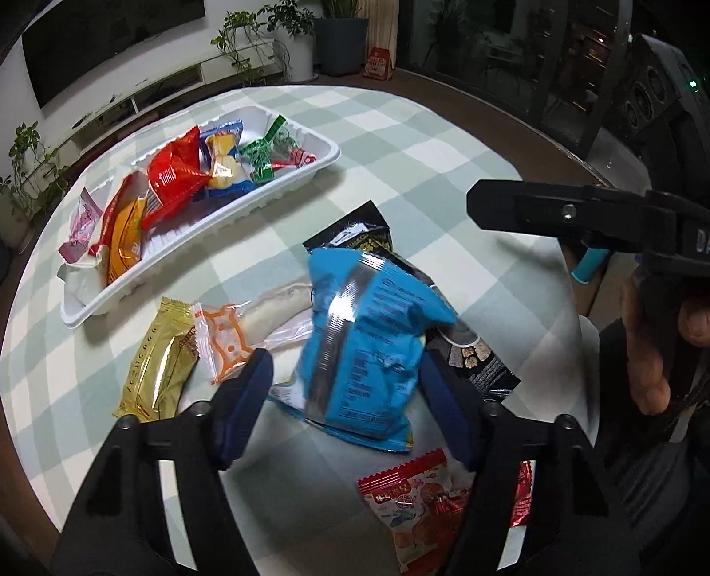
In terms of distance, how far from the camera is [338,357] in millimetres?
114

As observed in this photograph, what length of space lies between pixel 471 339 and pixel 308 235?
0.140 meters

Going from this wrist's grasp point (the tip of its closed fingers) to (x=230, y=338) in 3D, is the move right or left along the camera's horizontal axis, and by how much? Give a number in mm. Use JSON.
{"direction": "left", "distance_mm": 66}

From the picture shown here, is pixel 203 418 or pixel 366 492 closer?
pixel 203 418

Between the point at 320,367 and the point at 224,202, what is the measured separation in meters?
0.193

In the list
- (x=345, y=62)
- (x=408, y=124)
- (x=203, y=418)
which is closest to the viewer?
(x=203, y=418)

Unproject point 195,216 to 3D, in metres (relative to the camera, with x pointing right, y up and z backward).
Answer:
(-0.143, 0.065, -0.225)

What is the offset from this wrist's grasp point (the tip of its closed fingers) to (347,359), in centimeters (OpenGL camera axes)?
(0.0, 0.3, 1.7)

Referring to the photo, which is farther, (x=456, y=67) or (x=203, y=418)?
(x=456, y=67)

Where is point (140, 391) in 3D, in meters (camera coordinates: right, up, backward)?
(-0.124, -0.064, -0.121)

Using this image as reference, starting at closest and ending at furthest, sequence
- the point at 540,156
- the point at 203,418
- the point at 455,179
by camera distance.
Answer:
the point at 203,418, the point at 455,179, the point at 540,156

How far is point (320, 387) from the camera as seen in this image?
11.4cm

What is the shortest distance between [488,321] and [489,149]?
25.9 centimetres

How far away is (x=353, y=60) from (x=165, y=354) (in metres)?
2.568

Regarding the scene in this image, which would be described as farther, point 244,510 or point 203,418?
point 244,510

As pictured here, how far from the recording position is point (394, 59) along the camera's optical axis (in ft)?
6.349

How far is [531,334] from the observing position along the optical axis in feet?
0.540

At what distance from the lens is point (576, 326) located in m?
0.166

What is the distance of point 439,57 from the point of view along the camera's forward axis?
188.3 centimetres

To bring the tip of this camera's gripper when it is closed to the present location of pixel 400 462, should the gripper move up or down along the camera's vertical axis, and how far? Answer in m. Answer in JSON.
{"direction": "down", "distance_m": 0.062}

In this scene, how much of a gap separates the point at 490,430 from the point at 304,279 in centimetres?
13.7

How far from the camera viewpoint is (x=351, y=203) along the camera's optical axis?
231 millimetres

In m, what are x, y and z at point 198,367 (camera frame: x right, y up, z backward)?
(-0.096, -0.053, -0.154)

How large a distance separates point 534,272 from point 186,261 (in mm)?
292

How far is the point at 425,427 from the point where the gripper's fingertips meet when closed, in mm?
64

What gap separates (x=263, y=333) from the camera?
0.150m

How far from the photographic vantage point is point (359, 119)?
32.6 centimetres
